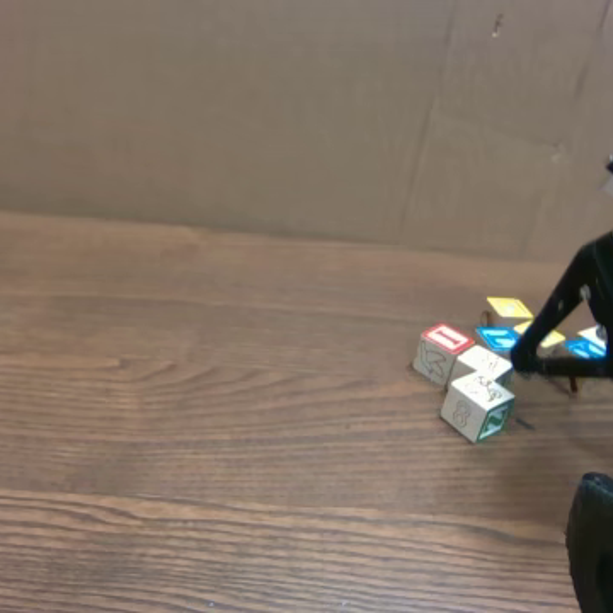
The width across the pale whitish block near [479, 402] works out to 1.7 inches.
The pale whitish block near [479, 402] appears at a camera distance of 13.7 inches.
